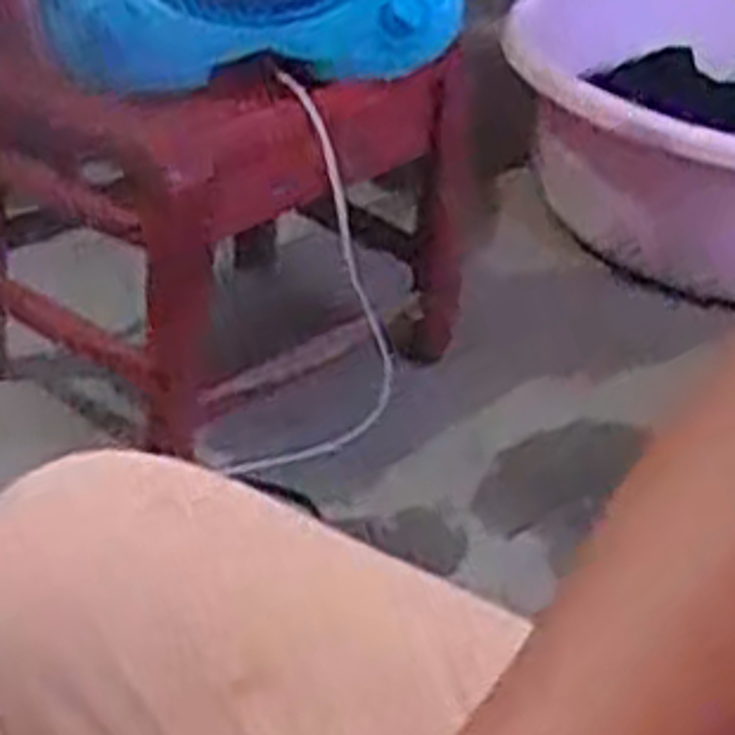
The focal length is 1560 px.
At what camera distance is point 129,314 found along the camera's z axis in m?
1.452

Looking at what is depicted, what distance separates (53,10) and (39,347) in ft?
1.170

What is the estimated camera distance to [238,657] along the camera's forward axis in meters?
0.488

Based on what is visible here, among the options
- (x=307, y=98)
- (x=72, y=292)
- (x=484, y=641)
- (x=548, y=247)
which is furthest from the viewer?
(x=548, y=247)

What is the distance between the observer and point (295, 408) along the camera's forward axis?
1357mm

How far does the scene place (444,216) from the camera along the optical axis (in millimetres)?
1450

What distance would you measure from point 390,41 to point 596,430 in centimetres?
39.0

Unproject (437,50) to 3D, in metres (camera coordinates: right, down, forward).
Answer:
(0.061, -0.277, 1.359)

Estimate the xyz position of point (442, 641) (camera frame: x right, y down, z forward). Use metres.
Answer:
(0.023, 0.085, 0.488)

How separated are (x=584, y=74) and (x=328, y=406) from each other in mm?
706

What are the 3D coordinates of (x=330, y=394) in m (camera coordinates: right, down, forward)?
(-0.033, 0.024, 1.372)

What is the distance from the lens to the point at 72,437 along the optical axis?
1.406 metres

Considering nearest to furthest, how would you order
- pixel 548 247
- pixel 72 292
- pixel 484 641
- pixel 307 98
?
pixel 484 641
pixel 307 98
pixel 72 292
pixel 548 247

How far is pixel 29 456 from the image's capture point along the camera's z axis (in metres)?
1.349

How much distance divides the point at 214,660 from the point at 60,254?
97.0 cm

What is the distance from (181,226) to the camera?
4.168 ft

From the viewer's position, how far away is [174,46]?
1.293m

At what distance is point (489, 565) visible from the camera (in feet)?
4.241

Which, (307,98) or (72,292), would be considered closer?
(307,98)

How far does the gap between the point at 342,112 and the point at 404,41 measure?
9.6 centimetres

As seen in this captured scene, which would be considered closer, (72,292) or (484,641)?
(484,641)

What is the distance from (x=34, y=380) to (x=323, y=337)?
0.942 feet
